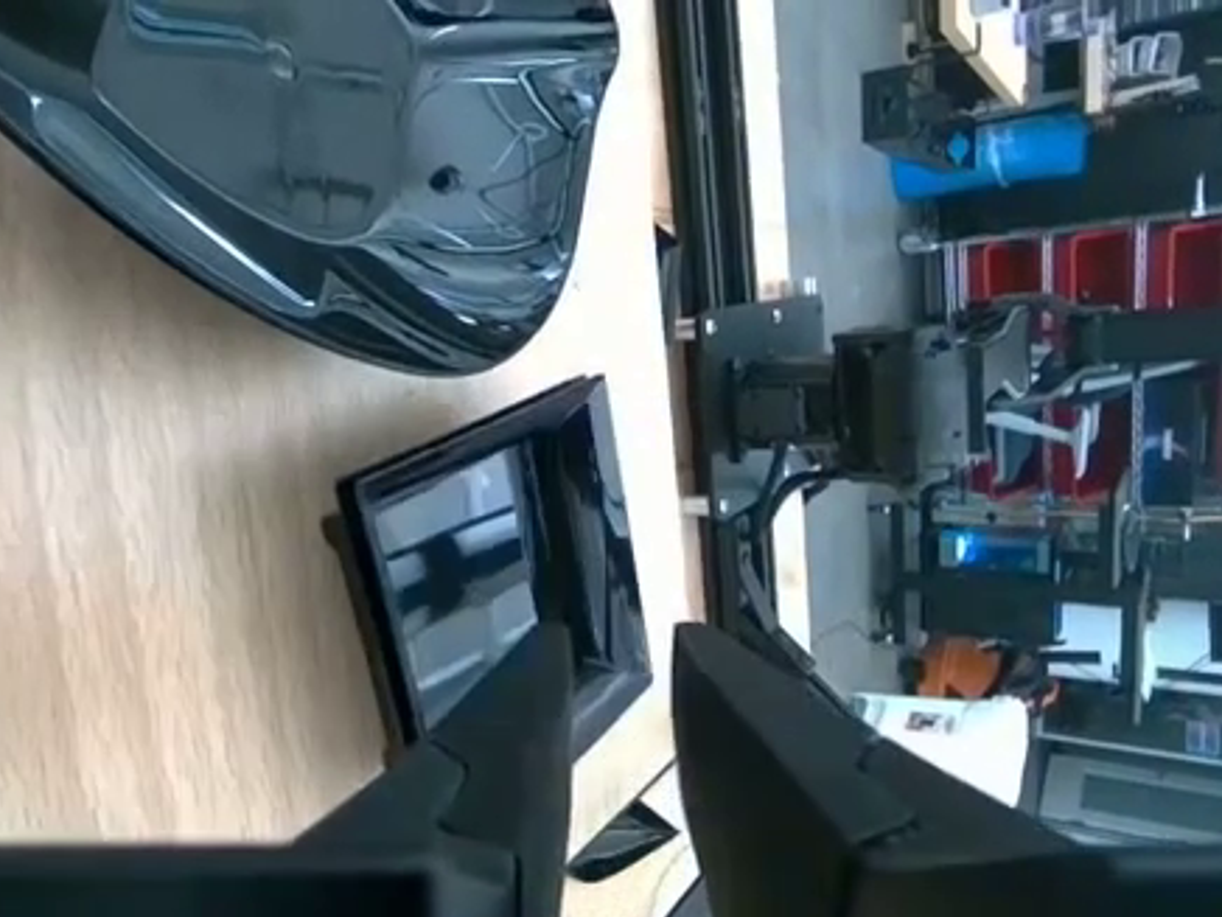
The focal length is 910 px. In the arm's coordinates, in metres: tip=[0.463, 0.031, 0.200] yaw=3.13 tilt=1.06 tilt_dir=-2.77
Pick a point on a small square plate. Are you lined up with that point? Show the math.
Small square plate: pixel (494, 562)
Going straight down, the gripper lands at: (397, 648)
Gap right in the picture: about 0.027 m
Gap up in the picture: about 0.011 m
Picture right, in the arm's axes = (cos(yaw), sin(yaw)) = (cos(3.13), sin(3.13)) = (-1.000, 0.012)
Picture up, in the arm's axes = (-sin(yaw), cos(yaw)) = (-0.012, -1.000)
Move = gap right * picture right + gap up * picture up = 0.027 * (-1.000, 0.012) + 0.011 * (-0.012, -1.000) = (-0.027, -0.011) m
New position = tip + move = (0.463, 0.031) + (-0.027, -0.011) = (0.436, 0.020) m
Distance to move = sqrt((-0.027)^2 + (-0.011)^2) = 0.029 m
Lined up (within 0.02 m)? 0.029 >= 0.02, so no
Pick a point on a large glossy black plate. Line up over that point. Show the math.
Large glossy black plate: pixel (315, 155)
Going straight down, the gripper lands at: (397, 648)
Gap right in the picture: about -0.024 m
Gap up in the picture: about 0.061 m
Picture right, in the arm's axes = (cos(yaw), sin(yaw)) = (cos(3.13), sin(3.13)) = (-1.000, 0.012)
Picture up, in the arm's axes = (-sin(yaw), cos(yaw)) = (-0.012, -1.000)
Move = gap right * picture right + gap up * picture up = -0.024 * (-1.000, 0.012) + 0.061 * (-0.012, -1.000) = (0.023, -0.061) m
New position = tip + move = (0.463, 0.031) + (0.023, -0.061) = (0.486, -0.030) m
Distance to move = sqrt(0.023^2 + (-0.061)^2) = 0.065 m
Already lined up (within 0.02 m)? 0.065 >= 0.02, so no
